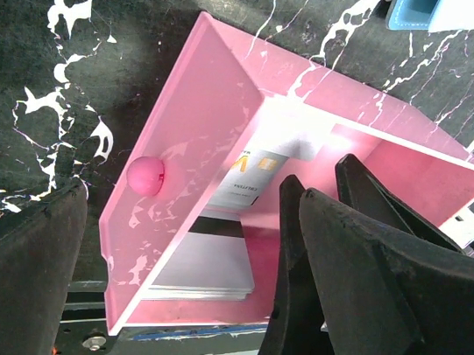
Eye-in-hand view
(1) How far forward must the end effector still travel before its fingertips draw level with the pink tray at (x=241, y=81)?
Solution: About 2.3 centimeters, forward only.
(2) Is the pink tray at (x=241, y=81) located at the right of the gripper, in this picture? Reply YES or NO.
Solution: YES
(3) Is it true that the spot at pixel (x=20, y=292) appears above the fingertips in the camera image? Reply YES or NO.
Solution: NO.
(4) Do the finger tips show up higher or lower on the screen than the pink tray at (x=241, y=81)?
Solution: In the photo, the finger tips appear lower than the pink tray at (x=241, y=81).
